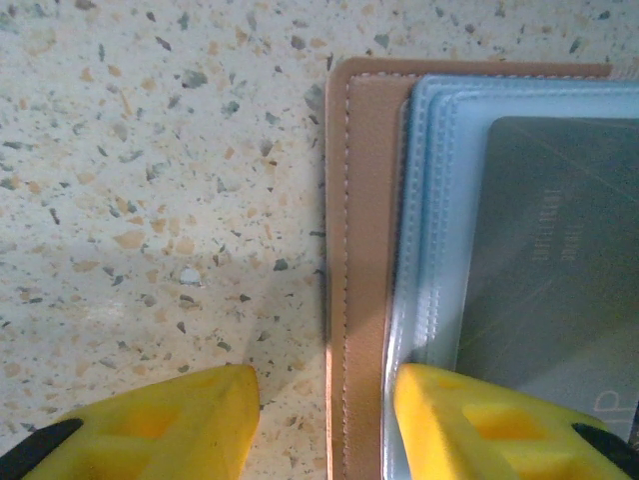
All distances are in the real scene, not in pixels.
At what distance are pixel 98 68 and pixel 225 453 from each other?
0.238ft

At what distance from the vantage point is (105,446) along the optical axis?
0.057 metres

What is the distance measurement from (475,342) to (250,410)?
0.174 feet

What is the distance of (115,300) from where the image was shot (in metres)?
0.079

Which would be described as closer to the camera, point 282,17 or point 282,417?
point 282,17

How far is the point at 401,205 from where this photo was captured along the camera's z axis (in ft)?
0.258

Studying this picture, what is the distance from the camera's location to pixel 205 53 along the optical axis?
0.231 feet

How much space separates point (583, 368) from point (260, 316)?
77 mm

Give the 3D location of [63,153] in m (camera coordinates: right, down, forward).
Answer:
(-0.047, -0.016, 0.071)

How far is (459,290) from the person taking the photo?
0.081m

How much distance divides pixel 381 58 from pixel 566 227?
0.166 feet

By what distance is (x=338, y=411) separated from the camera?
9.3 centimetres

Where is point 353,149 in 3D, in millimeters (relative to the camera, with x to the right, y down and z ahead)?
(7, -18, 76)

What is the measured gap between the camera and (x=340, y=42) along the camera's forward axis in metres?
0.074

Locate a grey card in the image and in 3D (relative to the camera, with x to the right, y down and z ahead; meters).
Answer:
[559,260], at (0.051, 0.004, 0.081)

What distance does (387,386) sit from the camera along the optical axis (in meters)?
0.091
